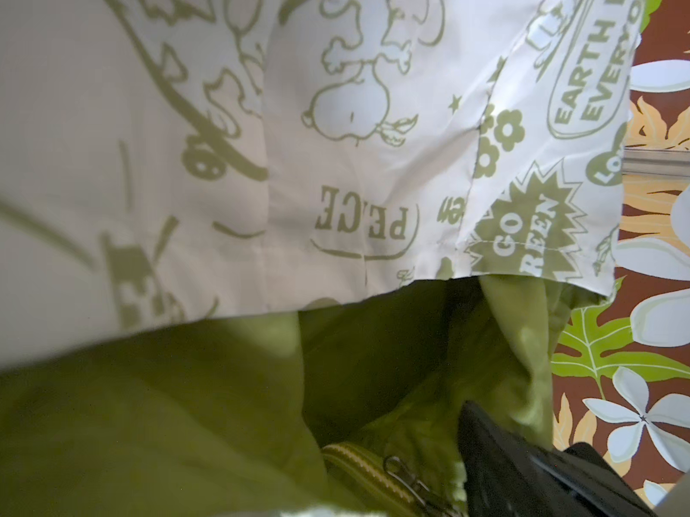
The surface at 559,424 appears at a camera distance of 54cm.
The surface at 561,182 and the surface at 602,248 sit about 4cm from each other.
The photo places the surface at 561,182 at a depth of 14cm.
